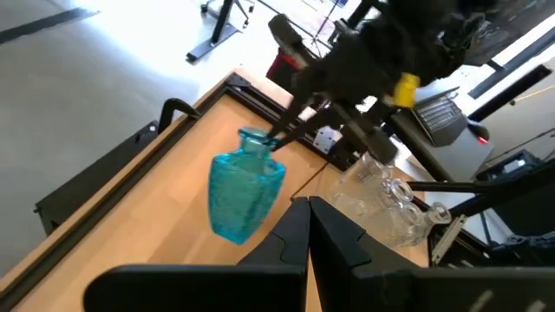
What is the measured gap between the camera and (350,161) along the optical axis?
0.789 m

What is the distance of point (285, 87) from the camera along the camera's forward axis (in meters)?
2.172

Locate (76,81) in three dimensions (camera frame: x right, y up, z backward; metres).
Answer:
(-1.136, 0.431, -1.551)

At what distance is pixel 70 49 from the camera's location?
165.5 centimetres

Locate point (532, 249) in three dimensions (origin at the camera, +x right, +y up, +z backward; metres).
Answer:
(0.704, -0.252, -0.775)

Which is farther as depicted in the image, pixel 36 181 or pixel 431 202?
pixel 36 181

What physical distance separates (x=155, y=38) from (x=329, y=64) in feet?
7.142

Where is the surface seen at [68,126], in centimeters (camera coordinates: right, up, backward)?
(-105.9, 16.0, -138.7)

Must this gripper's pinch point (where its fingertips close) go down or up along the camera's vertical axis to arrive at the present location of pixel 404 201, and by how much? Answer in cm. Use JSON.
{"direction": "down", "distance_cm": 4.5}

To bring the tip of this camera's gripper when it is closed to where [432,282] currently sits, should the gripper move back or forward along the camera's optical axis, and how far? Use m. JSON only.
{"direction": "back", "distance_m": 0.075}

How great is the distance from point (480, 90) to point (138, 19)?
332.8 centimetres

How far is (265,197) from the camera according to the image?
0.307m

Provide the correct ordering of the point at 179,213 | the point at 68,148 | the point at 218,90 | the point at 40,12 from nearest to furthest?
1. the point at 179,213
2. the point at 218,90
3. the point at 68,148
4. the point at 40,12

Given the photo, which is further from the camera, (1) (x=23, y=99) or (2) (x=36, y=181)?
(1) (x=23, y=99)

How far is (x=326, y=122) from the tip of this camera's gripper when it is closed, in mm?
190

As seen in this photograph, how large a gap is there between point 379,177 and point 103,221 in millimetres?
445

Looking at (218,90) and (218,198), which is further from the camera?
(218,90)

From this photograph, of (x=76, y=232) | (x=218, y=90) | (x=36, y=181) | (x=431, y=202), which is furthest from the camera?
(x=36, y=181)

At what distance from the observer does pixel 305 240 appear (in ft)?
0.226

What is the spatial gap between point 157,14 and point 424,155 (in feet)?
7.424

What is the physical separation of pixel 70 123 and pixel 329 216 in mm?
1707

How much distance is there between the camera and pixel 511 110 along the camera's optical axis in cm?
284.4

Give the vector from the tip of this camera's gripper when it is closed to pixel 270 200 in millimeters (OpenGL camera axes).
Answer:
(-20, -28, -210)

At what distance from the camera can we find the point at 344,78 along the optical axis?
0.267m

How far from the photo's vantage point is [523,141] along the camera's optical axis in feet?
9.839

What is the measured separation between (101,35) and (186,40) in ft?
1.955

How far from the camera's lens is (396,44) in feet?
0.825
